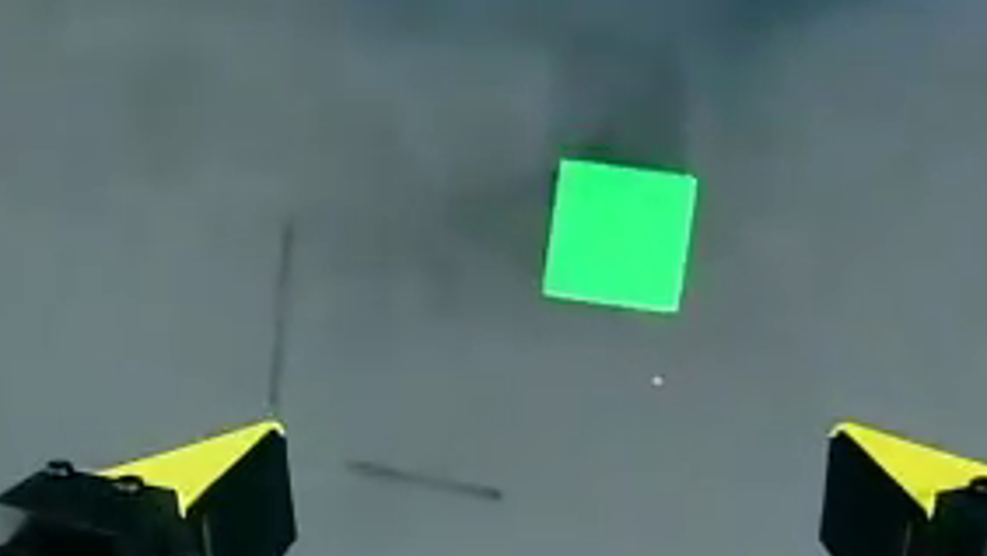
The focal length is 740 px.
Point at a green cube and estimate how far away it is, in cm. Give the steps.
Position in the image: (617, 243)
Edge pixels: (550, 227), (689, 245)
Apparent span = √((689 − 550)² + (245 − 227)²) = 140 px
Actual span ≈ 3.0 cm
Depth = focal length × actual span ÷ apparent span = 740 × 3.0 ÷ 140 = 15.9 cm
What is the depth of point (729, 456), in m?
0.183
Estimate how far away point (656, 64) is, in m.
0.186
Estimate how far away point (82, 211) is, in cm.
19.2
